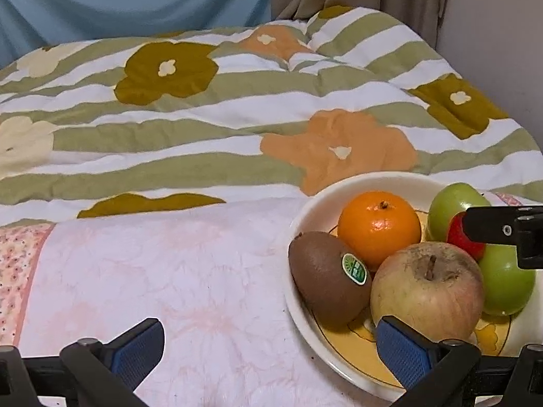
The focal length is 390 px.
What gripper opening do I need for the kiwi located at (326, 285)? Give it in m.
Roughly 0.043 m.
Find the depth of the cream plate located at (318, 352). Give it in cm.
Roughly 20.9 cm.
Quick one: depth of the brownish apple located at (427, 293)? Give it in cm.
Roughly 19.6 cm.
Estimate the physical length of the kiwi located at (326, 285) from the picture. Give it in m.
Roughly 0.065 m.
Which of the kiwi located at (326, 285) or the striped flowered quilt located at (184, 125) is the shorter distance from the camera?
The kiwi.
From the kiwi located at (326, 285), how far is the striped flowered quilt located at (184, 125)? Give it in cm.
Roughly 58.6 cm.
